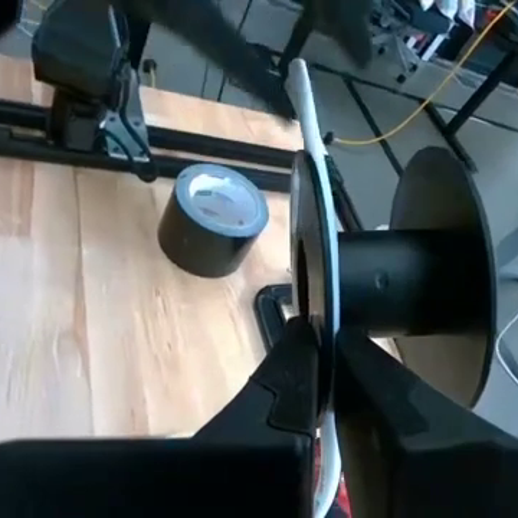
Spin the picture a full turn in its own plane. Which side of the spool located at <216, 213> is the disc located at <436, 199> on then, right or left? right
To correct an aim that landed on the disc located at <436, 199> when the spool located at <216, 213> was the target, which way in the image should it move, left or right? left
If the spool located at <216, 213> were put where the disc located at <436, 199> is and the disc located at <436, 199> where the spool located at <216, 213> is, would the disc located at <436, 199> be moving toward the camera? no
